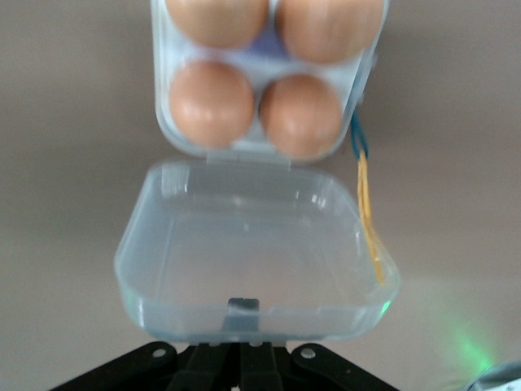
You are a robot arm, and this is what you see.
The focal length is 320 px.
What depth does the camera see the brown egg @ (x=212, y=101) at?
Its depth is about 14.5 cm.
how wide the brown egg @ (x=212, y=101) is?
Maybe 4.0 cm.
